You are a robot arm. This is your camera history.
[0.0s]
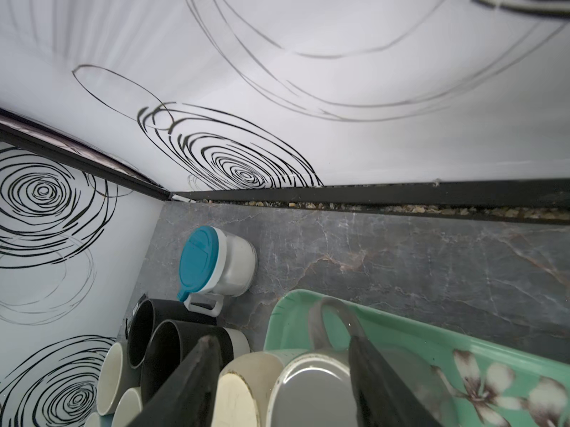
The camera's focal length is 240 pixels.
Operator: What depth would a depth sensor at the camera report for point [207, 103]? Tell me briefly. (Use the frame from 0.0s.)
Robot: 25.7 centimetres.
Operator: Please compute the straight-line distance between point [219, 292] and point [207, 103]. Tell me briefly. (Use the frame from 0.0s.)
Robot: That's roughly 22.5 centimetres.
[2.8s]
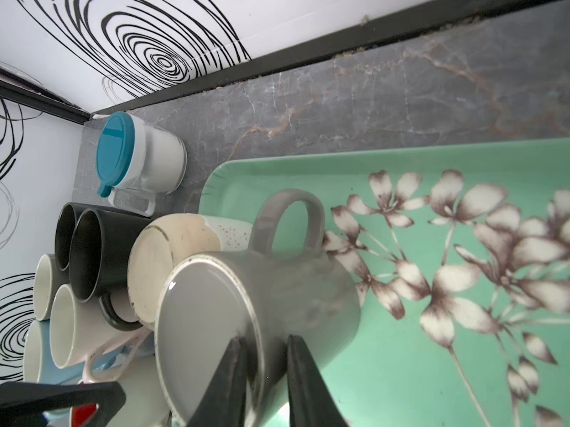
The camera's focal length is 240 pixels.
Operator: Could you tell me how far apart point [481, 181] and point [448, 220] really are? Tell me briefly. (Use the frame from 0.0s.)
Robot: I'd say 5.1 centimetres.
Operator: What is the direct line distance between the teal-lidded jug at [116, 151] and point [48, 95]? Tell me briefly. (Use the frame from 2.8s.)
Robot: I'd say 53.3 centimetres.
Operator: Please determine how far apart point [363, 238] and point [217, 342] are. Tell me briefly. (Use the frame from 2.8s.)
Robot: Roughly 12.7 centimetres in a straight line.
